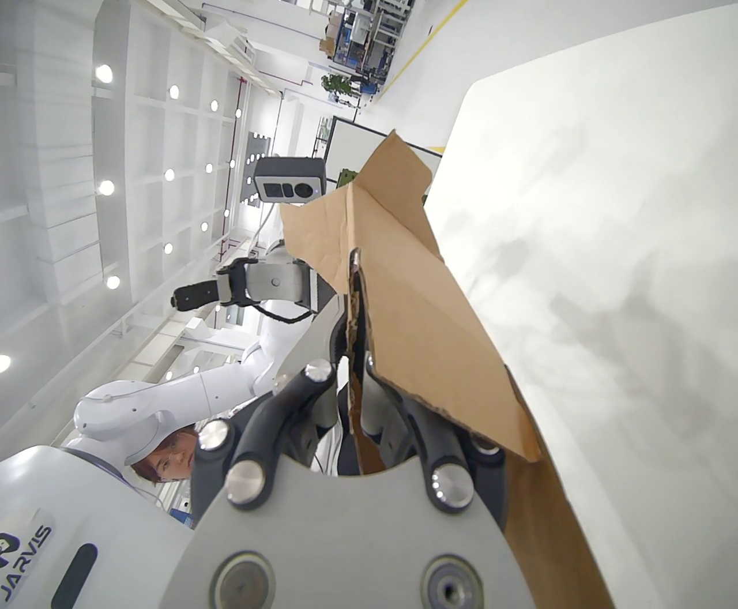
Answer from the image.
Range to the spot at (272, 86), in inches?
That's 225.7 in.
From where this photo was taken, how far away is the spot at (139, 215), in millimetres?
Around 4299 mm.
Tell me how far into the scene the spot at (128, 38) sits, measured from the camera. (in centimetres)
335.5 cm.
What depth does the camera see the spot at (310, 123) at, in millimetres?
5814 mm, roughly.
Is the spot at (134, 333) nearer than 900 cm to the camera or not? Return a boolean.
True
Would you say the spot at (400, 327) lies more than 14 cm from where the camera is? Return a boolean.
False
